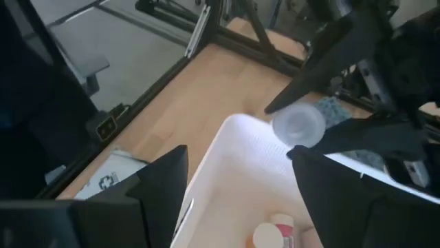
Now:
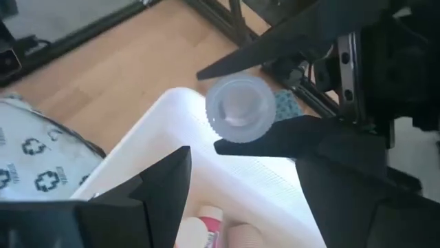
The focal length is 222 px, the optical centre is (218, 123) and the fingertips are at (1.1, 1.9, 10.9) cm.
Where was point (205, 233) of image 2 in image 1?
[280, 237]
